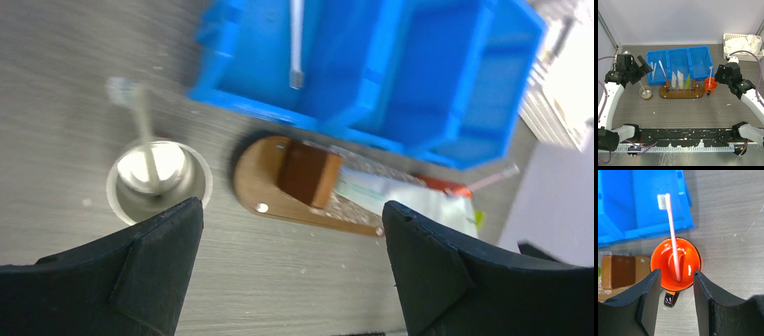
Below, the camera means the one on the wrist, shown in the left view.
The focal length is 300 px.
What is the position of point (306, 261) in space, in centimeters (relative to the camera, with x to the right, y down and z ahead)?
(1.5, 13.8, 45.5)

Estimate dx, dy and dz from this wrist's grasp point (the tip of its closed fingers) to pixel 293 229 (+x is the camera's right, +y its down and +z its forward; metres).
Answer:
(-0.003, 0.067, 0.279)

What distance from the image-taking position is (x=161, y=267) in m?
0.103

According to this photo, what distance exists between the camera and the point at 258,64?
348 mm

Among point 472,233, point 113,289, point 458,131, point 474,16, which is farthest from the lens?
point 458,131

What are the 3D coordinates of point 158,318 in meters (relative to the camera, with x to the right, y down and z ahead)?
(-0.047, 0.050, 0.101)

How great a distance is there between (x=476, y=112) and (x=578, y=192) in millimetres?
426

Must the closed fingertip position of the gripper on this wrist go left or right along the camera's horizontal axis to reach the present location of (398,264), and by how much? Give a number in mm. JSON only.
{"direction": "right", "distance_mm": 45}

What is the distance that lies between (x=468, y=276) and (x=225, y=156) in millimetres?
311

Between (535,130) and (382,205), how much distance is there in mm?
662

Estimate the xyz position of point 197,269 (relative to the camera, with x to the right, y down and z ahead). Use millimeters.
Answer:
(-122, 122, 368)

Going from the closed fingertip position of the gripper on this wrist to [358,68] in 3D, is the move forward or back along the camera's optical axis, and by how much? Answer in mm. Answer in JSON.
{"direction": "forward", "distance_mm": 151}

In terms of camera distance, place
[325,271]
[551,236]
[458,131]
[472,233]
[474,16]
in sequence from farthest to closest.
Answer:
[551,236] → [458,131] → [325,271] → [474,16] → [472,233]

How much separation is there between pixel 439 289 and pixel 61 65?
32.8 centimetres

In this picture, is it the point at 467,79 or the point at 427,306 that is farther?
the point at 467,79

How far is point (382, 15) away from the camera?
11.26 inches

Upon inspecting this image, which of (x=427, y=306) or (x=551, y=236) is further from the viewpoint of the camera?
(x=551, y=236)

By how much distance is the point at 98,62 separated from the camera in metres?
0.274

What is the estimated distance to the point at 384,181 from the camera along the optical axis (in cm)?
29.0

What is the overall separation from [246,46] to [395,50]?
0.773 ft

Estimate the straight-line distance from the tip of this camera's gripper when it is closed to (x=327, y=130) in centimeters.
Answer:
20.9

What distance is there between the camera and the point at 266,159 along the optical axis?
1.157 feet

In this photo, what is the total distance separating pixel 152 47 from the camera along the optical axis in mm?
293

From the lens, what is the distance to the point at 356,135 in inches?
14.81

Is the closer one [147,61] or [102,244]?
[102,244]

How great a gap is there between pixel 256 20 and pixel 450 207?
280 millimetres

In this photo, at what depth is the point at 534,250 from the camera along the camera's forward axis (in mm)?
391
